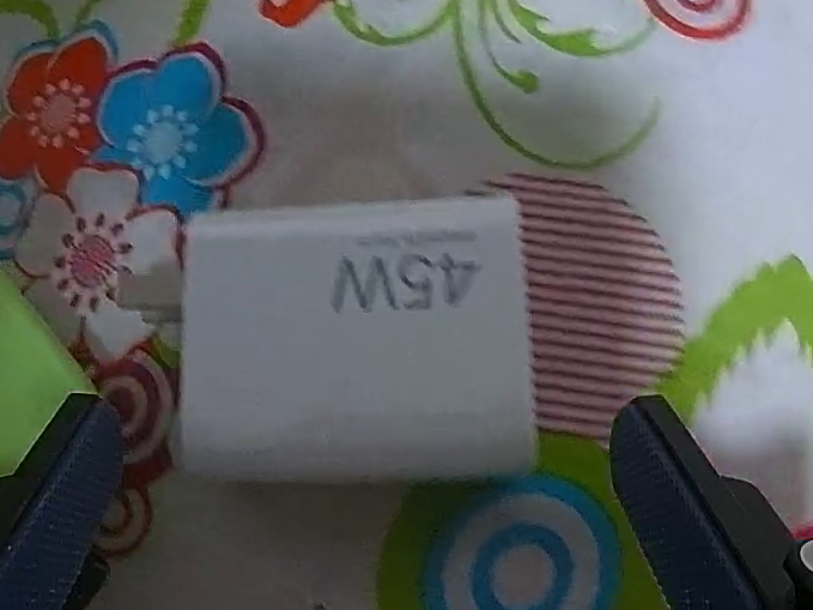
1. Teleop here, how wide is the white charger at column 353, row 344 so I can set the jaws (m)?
About 0.055 m.
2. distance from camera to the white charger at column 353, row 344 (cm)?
I'd say 11.4 cm.
